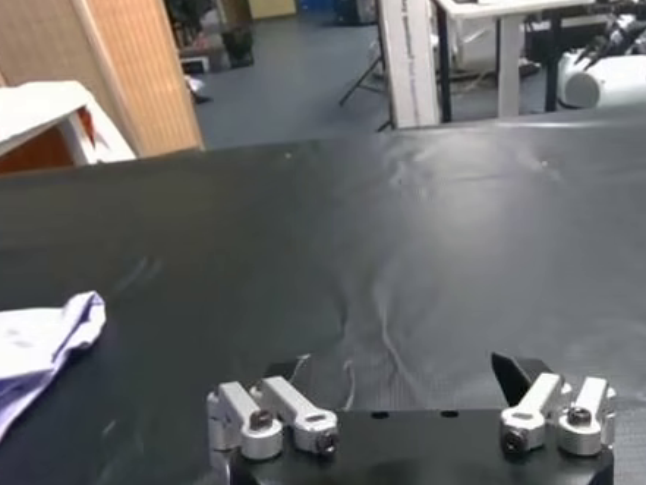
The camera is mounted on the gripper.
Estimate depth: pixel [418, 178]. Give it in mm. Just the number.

476

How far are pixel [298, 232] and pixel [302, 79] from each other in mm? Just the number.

3968

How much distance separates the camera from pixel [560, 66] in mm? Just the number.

2507

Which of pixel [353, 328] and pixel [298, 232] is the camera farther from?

pixel [298, 232]

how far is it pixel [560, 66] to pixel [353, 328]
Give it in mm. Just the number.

2732

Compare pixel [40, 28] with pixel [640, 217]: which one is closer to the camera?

pixel [640, 217]

